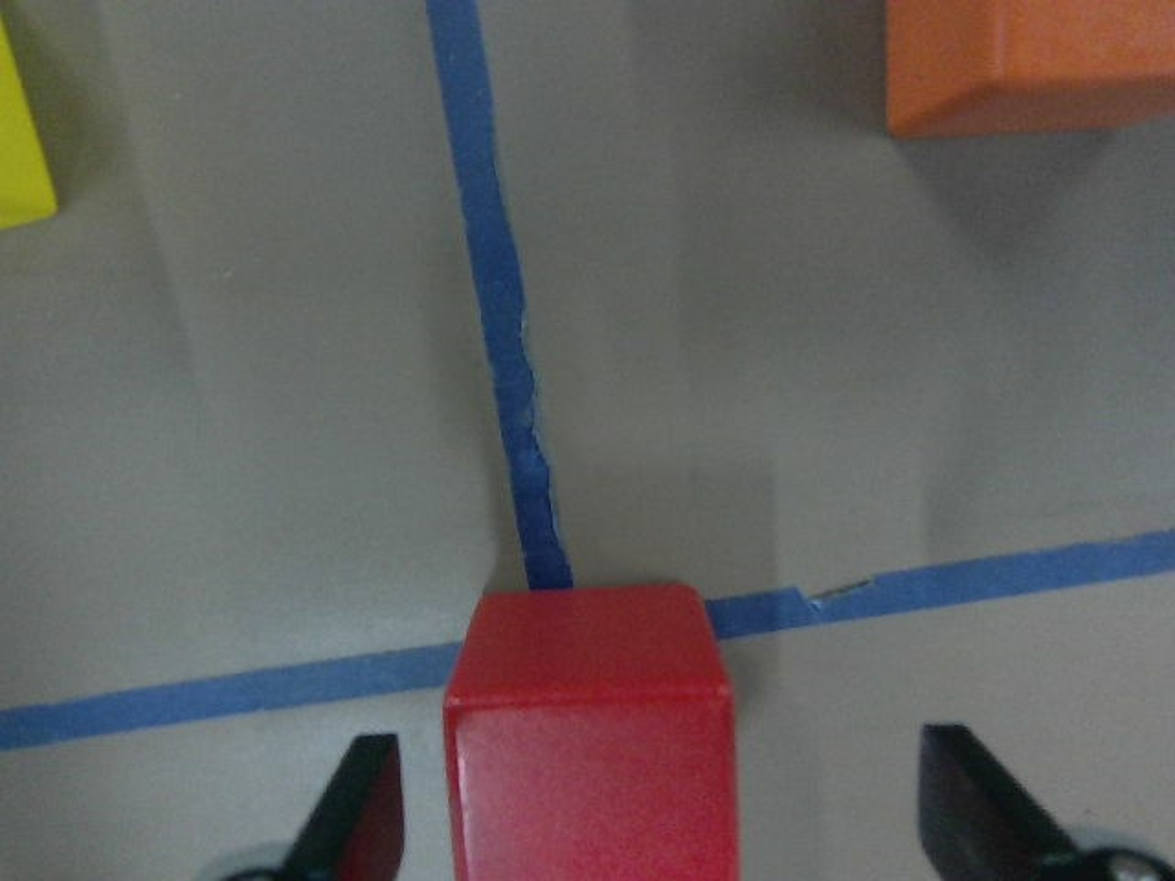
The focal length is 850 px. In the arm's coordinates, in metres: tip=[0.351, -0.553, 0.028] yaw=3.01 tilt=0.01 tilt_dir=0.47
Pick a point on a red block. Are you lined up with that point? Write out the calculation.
Red block: at (588, 733)
Where the gripper would land: (654, 747)
Offset right in the image ≈ -0.012 m
Offset up in the image ≈ 0.012 m
Image right, in the arm's axes = (cos(yaw), sin(yaw)) = (cos(3.01), sin(3.01)) = (-0.991, 0.131)
Image up, in the arm's axes = (-sin(yaw), cos(yaw)) = (-0.131, -0.991)
Move = offset right × image right + offset up × image up = -0.012 × (-0.991, 0.131) + 0.012 × (-0.131, -0.991) = (0.010, -0.013) m
Goal = tip + move = (0.351, -0.553) + (0.010, -0.013) = (0.361, -0.566) m
Length of the move = √(0.010² + (-0.013)²) = 0.016 m
Lined up (within 0.02 m)? 0.016 < 0.02, so yes
